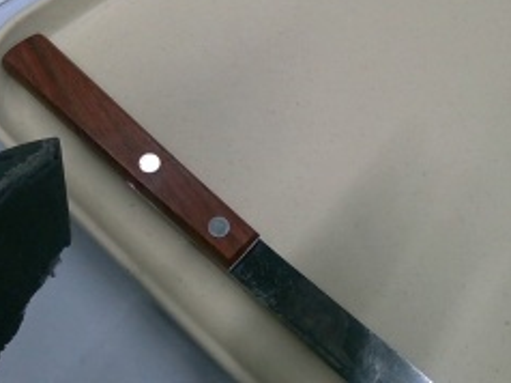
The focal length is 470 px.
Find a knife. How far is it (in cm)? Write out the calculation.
Pixel: (340, 338)
Endpoints: (196, 241), (226, 207)
Size in pixels = √((226 - 196)² + (241 - 207)²) = 45 px
Real size ≈ 1.2 cm
Depth = focal length × real size / size in pixels = 470 × 1.2 / 45 = 12.5 cm
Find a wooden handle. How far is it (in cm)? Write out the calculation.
Pixel: (39, 65)
Endpoints: (115, 164), (145, 131)
Size in pixels = √((145 - 115)² + (164 - 131)²) = 45 px
Real size ≈ 1.3 cm
Depth = focal length × real size / size in pixels = 470 × 1.3 / 45 = 13.6 cm
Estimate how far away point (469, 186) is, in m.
0.155
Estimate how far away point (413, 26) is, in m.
0.187
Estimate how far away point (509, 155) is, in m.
0.163
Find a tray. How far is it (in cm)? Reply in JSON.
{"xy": [374, 24], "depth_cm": 18.6}
